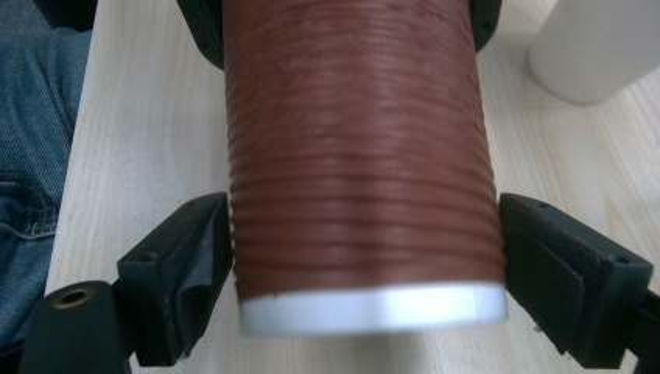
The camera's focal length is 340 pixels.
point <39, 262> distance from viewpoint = 18.8 cm
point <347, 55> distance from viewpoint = 6.3 cm
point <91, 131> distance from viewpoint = 16.5 cm
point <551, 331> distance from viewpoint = 7.2 cm
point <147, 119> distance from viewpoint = 16.8 cm
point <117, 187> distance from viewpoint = 15.5 cm
